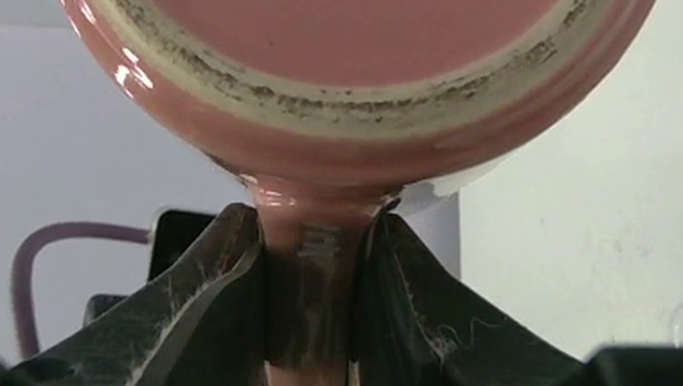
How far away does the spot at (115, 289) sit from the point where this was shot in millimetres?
Maybe 796 mm.
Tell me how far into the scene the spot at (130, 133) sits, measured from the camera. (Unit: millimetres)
It's roughly 823 mm from the lens.
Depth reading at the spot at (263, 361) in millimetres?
Around 133 mm.
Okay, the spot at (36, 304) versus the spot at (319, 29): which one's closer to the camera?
Going with the spot at (319, 29).
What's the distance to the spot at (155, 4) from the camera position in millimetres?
Roughly 93 mm.
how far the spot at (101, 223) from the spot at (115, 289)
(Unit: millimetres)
My estimate is 69 mm.
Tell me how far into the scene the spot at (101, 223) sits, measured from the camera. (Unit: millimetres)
801 mm or so.
